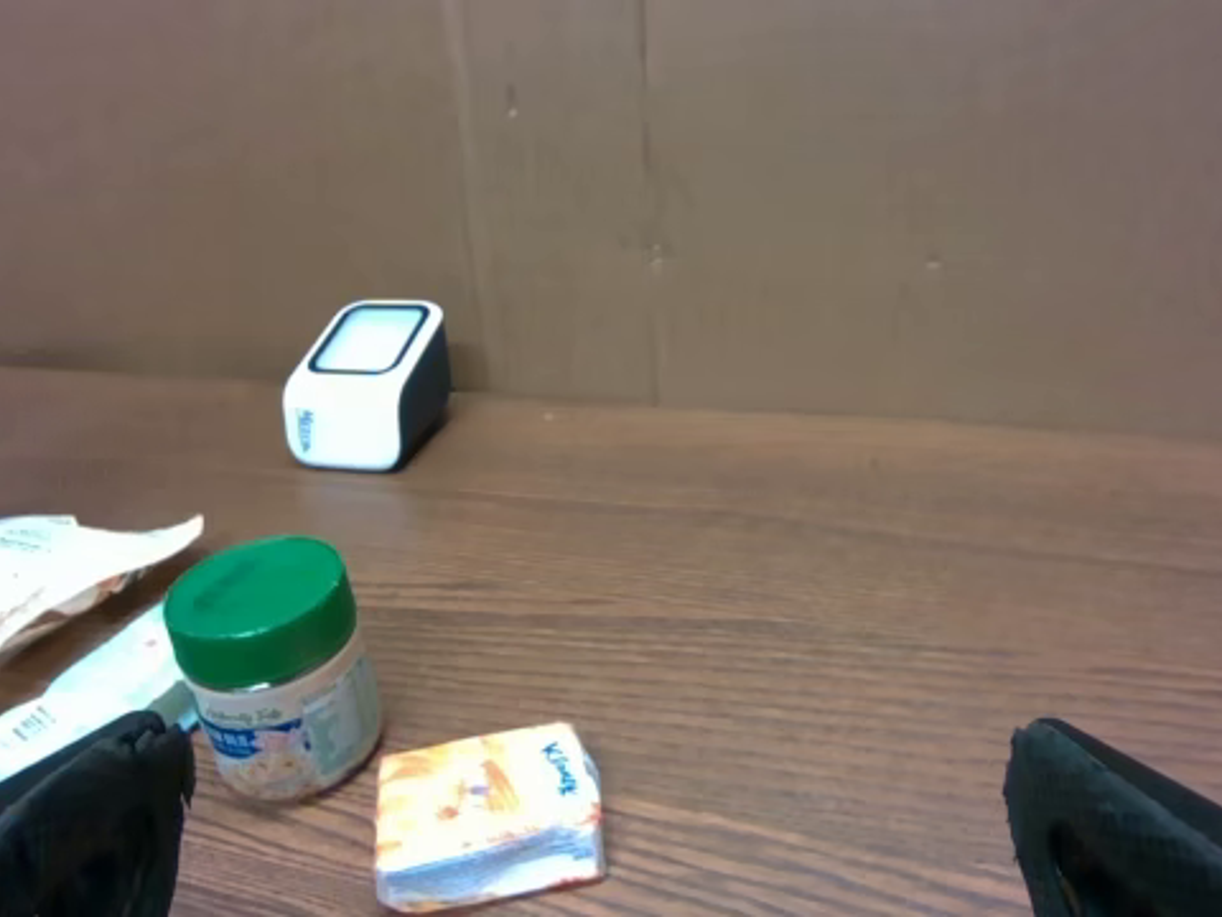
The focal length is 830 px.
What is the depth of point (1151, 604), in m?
0.396
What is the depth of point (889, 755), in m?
0.325
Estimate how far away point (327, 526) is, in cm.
51.4
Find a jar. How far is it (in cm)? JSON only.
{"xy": [268, 638], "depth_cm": 28.8}
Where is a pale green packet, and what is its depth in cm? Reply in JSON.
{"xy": [126, 678], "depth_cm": 35.6}
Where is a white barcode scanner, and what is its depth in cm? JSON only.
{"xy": [370, 383], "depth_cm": 55.8}
